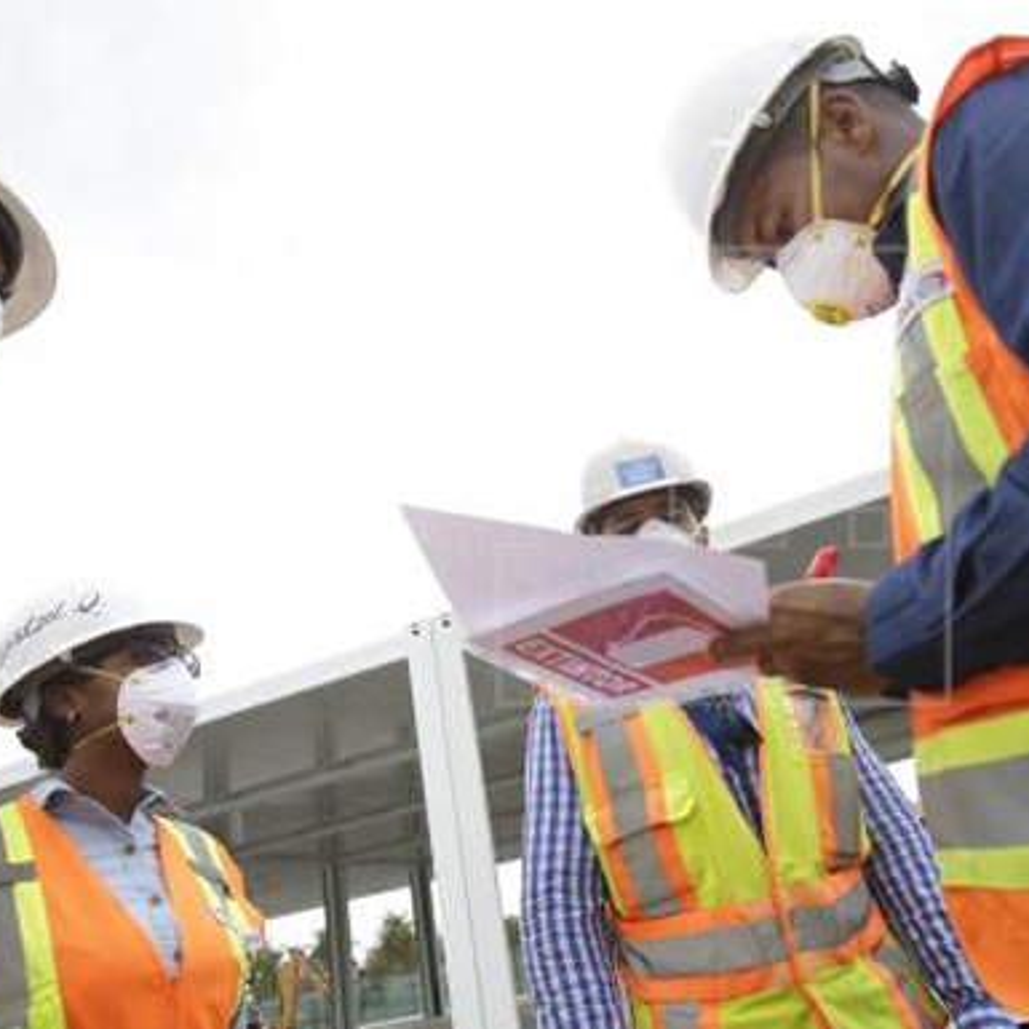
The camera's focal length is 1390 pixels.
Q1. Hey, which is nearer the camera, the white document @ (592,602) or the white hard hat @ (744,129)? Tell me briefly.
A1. Closer: the white document

